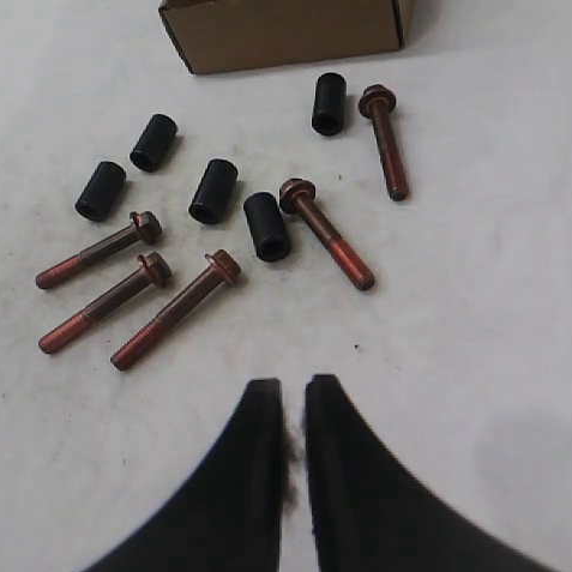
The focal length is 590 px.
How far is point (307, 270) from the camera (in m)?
0.260
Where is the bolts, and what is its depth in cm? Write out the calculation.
Pixel: (176, 311)
Opposite edges: (119, 369), (231, 258)
Apparent size = sqrt((231 - 119)**2 + (369 - 258)**2) = 158 px
True size ~ 6.8 cm
Depth = focal length * true size / apparent size = 590 * 6.8 / 158 = 25.4 cm
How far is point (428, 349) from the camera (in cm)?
22.2
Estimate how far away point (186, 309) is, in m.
0.259
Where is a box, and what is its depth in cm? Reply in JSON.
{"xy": [283, 31], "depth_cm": 34.0}
